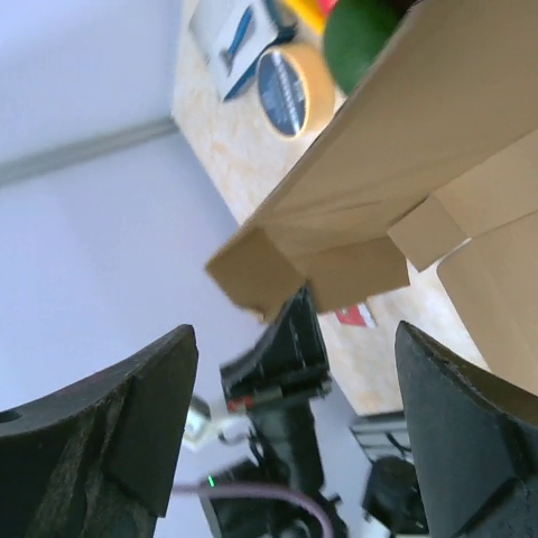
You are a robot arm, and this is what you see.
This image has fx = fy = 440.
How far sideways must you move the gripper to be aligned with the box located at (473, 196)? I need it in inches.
6.1 in right, approximately.
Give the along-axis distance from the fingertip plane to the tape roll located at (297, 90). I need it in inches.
14.9 in ahead.
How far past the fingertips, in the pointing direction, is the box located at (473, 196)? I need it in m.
Estimated 0.230 m.
